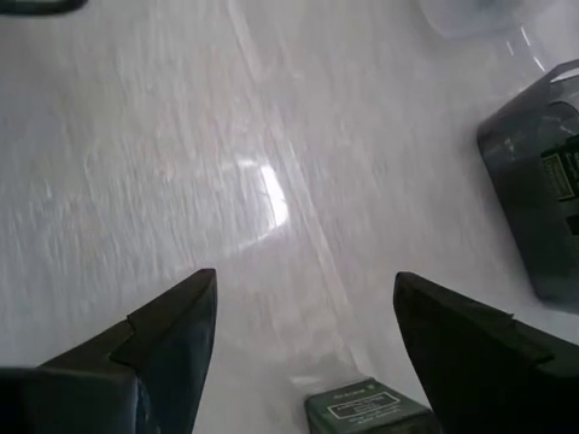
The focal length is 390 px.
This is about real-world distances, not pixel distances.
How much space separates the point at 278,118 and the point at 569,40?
32.8 cm

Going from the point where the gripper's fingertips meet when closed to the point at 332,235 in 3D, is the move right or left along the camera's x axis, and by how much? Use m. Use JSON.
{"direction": "right", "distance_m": 0.028}

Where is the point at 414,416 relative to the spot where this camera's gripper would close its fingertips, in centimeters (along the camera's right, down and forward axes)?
(6.5, 9.3, 11.1)

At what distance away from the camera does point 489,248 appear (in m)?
0.343

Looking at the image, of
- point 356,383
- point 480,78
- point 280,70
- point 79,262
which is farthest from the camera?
point 480,78

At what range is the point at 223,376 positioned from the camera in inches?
10.68

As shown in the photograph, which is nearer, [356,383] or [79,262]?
[79,262]

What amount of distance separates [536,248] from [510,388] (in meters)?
0.316

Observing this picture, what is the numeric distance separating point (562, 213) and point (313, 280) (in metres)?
0.199

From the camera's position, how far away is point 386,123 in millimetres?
341

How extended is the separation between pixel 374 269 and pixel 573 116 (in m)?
0.259

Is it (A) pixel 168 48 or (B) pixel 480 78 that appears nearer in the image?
(A) pixel 168 48

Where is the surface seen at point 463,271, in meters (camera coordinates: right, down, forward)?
(0.146, 0.046, 0.334)

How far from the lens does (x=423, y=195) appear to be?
337mm

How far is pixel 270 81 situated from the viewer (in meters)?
0.321

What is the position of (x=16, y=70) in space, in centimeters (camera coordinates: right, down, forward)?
(-20.0, -10.8, 27.3)

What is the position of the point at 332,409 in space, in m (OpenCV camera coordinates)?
(0.027, 0.125, 0.252)

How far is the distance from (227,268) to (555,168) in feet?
0.863

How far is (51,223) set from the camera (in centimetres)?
26.1

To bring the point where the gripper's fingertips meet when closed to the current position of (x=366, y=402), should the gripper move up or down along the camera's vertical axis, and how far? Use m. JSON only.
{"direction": "down", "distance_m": 0.102}

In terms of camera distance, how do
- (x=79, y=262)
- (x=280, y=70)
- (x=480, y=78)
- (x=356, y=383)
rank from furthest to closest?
(x=480, y=78) > (x=280, y=70) > (x=356, y=383) > (x=79, y=262)

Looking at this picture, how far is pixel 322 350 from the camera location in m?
0.292

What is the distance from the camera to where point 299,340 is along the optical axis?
0.289 meters

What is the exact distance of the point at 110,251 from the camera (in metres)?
0.268

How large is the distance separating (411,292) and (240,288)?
0.665 ft

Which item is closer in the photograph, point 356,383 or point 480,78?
point 356,383

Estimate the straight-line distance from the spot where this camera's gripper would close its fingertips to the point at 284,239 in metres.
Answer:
0.191
